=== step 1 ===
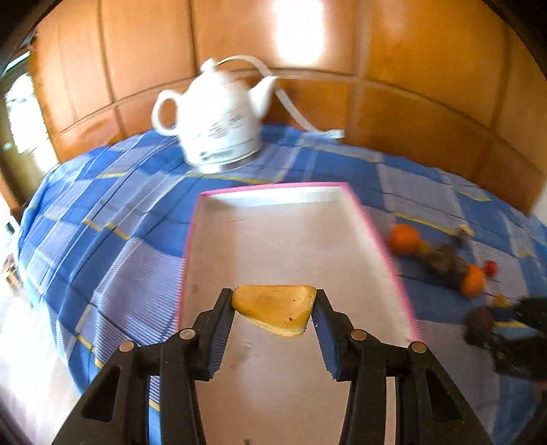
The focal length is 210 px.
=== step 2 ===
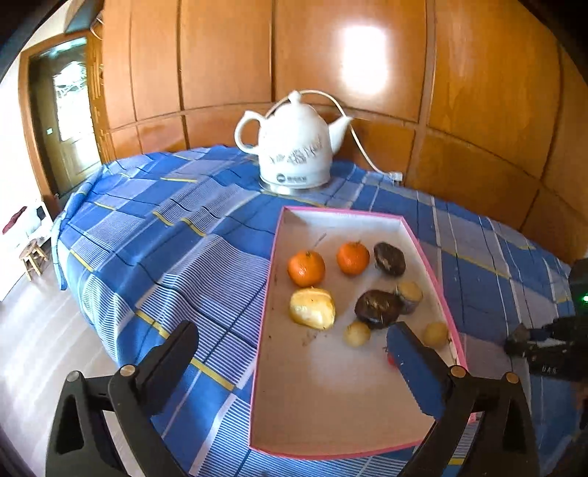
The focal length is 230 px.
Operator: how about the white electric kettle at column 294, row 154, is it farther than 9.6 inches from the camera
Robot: yes
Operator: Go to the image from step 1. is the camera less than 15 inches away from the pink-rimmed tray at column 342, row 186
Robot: yes
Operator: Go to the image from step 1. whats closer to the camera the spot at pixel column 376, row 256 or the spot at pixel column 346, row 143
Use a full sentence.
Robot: Of the spot at pixel column 376, row 256 and the spot at pixel column 346, row 143, the one in front from the camera's view is the spot at pixel column 376, row 256.
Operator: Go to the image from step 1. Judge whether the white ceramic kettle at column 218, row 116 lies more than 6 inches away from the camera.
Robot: yes
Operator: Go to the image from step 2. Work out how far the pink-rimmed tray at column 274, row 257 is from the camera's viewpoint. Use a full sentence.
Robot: The pink-rimmed tray at column 274, row 257 sits 10.1 inches from the camera.
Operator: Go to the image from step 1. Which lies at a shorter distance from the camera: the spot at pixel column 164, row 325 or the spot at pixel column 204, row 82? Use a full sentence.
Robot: The spot at pixel column 164, row 325 and the spot at pixel column 204, row 82 differ in depth, and the closer of them is the spot at pixel column 164, row 325.
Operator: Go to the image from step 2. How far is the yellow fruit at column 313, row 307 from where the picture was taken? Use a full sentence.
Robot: The yellow fruit at column 313, row 307 is at a depth of 8.1 inches.
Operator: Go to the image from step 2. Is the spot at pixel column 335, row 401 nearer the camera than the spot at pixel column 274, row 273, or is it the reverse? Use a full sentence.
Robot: Of the spot at pixel column 274, row 273 and the spot at pixel column 335, row 401, the one nearer the lens is the spot at pixel column 335, row 401.
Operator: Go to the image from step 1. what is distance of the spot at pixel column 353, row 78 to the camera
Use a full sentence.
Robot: The depth of the spot at pixel column 353, row 78 is 12.8 inches.
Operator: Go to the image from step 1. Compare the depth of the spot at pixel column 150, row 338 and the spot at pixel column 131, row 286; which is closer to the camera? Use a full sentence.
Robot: Between the spot at pixel column 150, row 338 and the spot at pixel column 131, row 286, the one closer to the camera is the spot at pixel column 150, row 338.
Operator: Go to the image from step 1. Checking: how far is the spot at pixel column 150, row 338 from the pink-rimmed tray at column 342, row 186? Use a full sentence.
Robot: In the real scene, the spot at pixel column 150, row 338 and the pink-rimmed tray at column 342, row 186 are separated by 11.0 inches, point to point.
